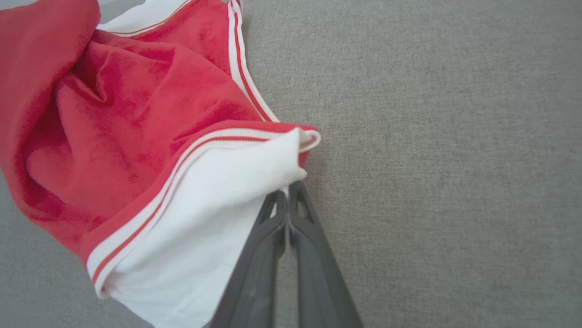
> Estimate the distance between the camera and the point at column 417, row 213. Give it in centimeters. Just the number.
12.1
> How far from the camera would you say the point at column 28, row 128 is (centimeters)? Just the number.
15.3
> Estimate the camera's range to the point at column 82, row 66. Give it in centimeters. Just the number.
18.8
